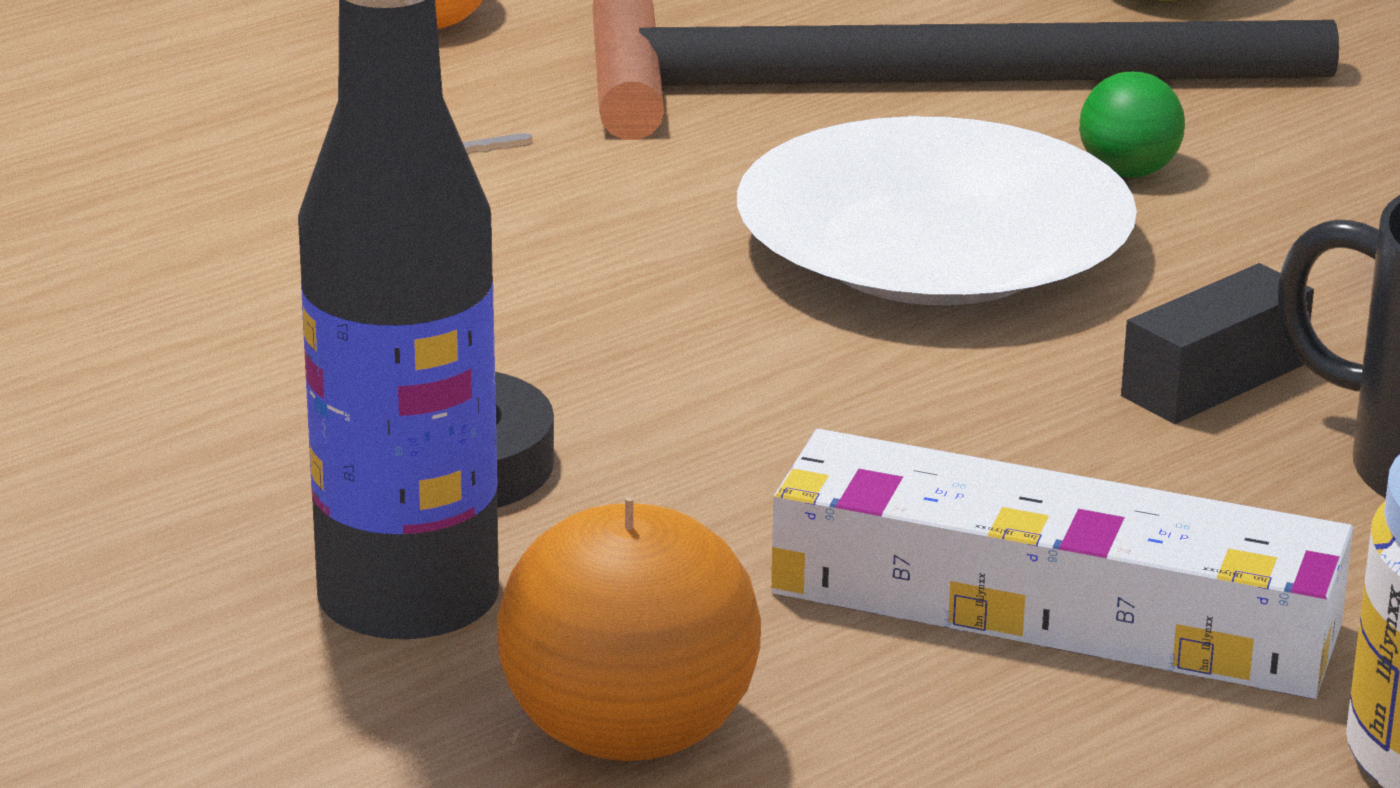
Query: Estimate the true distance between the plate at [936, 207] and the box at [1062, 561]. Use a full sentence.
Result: The distance of the plate at [936, 207] from the box at [1062, 561] is about 1 ft.
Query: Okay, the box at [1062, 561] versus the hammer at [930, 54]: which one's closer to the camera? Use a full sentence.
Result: In the depth comparison of the box at [1062, 561] and the hammer at [930, 54], the closer one is the box.
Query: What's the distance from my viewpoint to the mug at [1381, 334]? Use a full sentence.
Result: The z-distance from the camera to the mug at [1381, 334] is 4 ft.
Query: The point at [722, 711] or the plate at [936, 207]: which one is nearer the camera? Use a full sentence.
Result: Comparing how far the point at [722, 711] and the plate at [936, 207] are from the camera, the nearer is the point at [722, 711].
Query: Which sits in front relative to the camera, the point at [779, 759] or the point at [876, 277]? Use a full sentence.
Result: Of the point at [779, 759] and the point at [876, 277], the camera is closer to the point at [779, 759].
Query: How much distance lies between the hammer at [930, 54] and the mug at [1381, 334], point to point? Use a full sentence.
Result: A straight line from the hammer at [930, 54] to the mug at [1381, 334] would be 1 ft long.
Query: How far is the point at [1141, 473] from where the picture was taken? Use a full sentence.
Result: The range from the camera to the point at [1141, 473] is 4 ft.
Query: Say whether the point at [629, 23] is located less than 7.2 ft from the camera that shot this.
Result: Yep.
